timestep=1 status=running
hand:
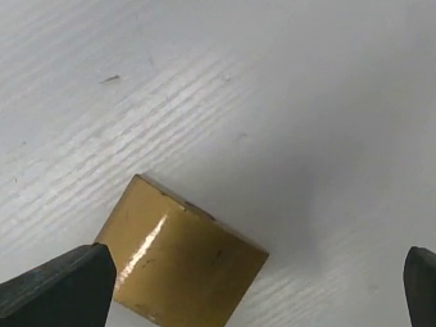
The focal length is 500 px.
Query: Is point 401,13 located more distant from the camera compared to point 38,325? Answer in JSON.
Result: {"value": true}
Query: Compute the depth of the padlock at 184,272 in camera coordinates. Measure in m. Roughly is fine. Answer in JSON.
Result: {"value_m": 0.21}
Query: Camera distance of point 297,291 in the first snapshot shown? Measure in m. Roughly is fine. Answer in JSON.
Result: {"value_m": 0.23}
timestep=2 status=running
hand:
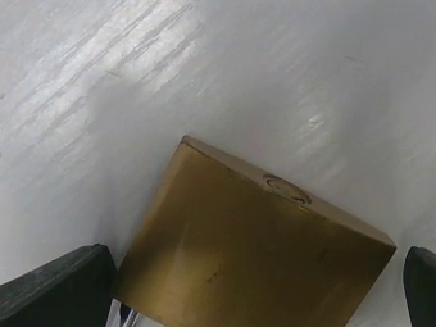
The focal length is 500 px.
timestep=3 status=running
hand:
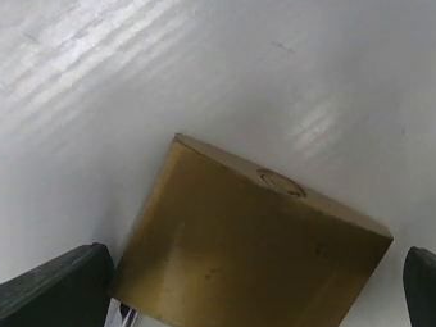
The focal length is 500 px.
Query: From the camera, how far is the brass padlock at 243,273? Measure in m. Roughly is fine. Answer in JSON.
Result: {"value_m": 0.14}
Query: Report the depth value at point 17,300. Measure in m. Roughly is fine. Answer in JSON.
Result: {"value_m": 0.10}
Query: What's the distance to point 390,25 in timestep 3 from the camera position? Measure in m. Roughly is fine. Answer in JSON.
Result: {"value_m": 0.13}
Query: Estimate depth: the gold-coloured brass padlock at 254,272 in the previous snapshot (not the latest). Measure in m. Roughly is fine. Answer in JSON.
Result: {"value_m": 0.13}
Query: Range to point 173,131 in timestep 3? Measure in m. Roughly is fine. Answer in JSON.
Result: {"value_m": 0.14}
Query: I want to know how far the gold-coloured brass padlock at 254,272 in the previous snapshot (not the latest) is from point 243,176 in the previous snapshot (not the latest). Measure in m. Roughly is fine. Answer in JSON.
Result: {"value_m": 0.03}
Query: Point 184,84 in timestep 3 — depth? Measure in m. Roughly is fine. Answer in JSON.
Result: {"value_m": 0.14}
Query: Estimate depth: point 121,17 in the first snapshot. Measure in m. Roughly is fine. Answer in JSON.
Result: {"value_m": 0.23}
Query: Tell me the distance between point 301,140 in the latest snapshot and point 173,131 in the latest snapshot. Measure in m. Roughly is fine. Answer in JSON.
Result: {"value_m": 0.04}
